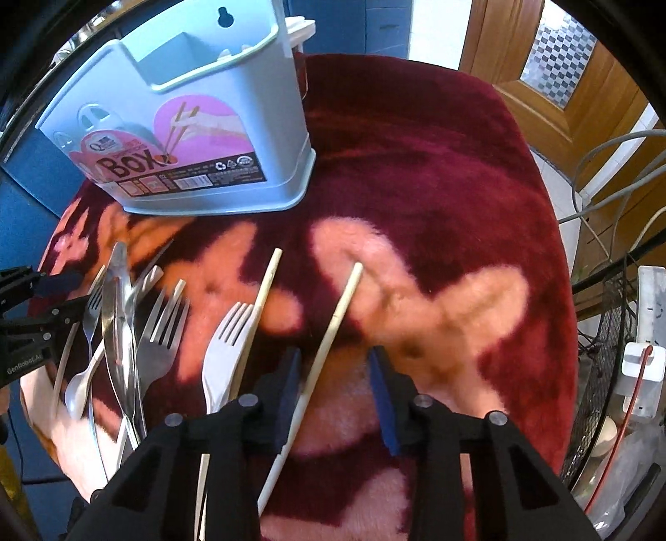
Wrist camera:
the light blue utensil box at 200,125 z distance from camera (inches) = 3.5
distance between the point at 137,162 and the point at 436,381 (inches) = 8.2
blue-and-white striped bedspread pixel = Not in view
